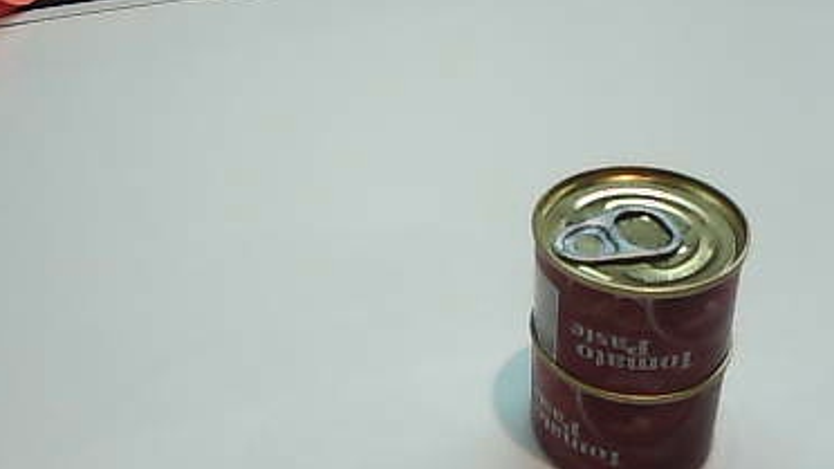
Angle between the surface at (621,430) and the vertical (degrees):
5°
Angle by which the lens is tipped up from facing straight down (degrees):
53°
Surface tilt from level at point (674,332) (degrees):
90°
